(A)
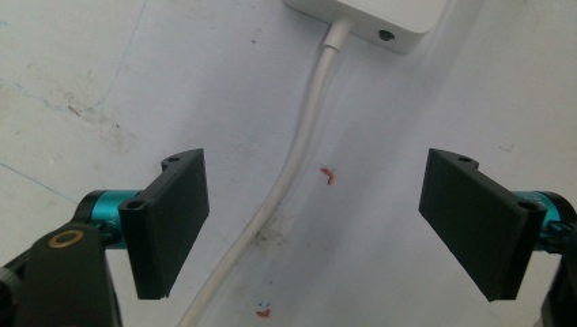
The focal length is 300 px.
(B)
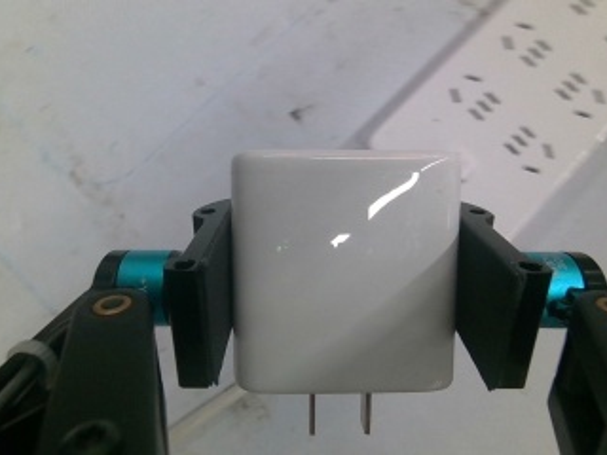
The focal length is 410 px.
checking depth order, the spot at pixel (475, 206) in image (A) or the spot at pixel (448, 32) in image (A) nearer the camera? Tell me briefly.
The spot at pixel (475, 206) in image (A) is closer.

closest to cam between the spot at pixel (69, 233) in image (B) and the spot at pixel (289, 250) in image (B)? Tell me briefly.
The spot at pixel (289, 250) in image (B) is closer.

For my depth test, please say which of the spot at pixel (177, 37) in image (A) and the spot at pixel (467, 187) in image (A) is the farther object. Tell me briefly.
I'd go with the spot at pixel (177, 37) in image (A).

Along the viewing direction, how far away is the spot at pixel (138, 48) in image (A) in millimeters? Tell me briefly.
About 190 mm from the camera.

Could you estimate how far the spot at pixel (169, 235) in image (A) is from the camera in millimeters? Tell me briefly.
It's roughly 80 mm from the lens.

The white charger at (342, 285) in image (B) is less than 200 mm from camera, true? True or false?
true

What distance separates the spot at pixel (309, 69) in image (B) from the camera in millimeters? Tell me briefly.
Roughly 238 mm.

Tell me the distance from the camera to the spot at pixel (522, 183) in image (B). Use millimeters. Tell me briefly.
It's about 207 mm away.

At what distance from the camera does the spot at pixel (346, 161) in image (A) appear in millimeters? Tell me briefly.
About 177 mm from the camera.

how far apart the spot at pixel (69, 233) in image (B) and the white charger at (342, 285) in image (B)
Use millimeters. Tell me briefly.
I'd say 192 mm.

